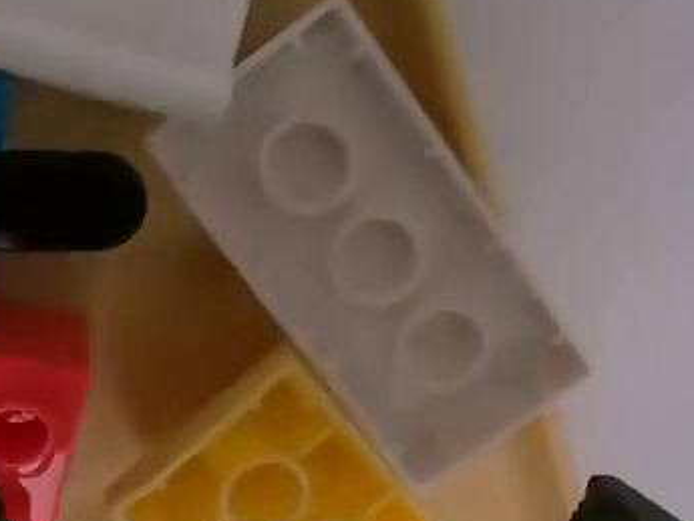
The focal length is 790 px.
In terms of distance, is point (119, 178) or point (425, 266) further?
point (425, 266)

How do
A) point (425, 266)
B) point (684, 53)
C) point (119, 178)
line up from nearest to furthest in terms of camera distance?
point (119, 178), point (425, 266), point (684, 53)

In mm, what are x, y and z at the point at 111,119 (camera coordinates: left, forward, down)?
(33, 106, -20)

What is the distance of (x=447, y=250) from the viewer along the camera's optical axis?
0.115 meters

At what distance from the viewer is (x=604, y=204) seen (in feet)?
0.470

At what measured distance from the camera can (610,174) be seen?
14.2 centimetres

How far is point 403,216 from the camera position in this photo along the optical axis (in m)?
0.111

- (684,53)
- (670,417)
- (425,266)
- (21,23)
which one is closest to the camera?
(21,23)

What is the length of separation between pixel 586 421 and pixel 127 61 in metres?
0.122

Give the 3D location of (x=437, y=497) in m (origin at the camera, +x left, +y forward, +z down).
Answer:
(-0.016, 0.148, 0.044)

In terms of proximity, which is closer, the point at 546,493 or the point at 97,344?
the point at 97,344

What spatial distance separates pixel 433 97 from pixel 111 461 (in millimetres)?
77

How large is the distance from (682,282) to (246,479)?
0.093m

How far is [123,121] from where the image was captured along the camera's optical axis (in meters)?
0.107

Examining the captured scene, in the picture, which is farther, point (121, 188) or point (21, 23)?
point (121, 188)

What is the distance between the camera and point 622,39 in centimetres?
13.4

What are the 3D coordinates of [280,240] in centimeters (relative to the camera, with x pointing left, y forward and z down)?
(0.9, 10.6, -0.3)

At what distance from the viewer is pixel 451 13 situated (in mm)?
121

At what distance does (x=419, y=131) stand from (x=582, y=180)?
44 millimetres

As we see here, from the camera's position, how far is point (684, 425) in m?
0.167

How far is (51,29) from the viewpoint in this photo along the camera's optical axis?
0.065 metres

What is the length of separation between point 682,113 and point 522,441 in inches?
2.59
